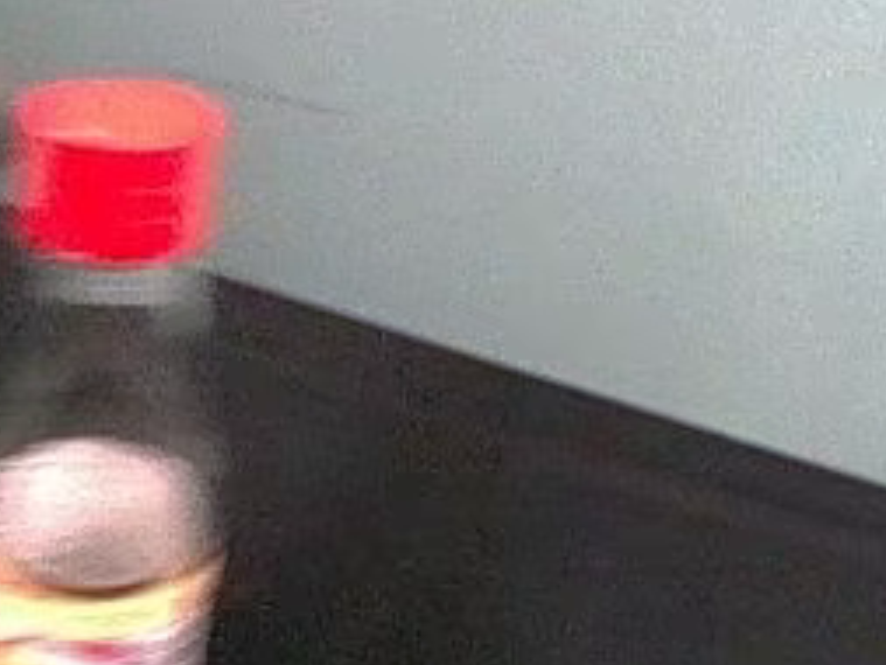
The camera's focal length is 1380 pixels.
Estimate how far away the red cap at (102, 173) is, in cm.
22.9
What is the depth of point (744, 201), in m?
0.753
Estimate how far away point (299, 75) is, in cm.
81.8
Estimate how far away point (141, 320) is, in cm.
23.7
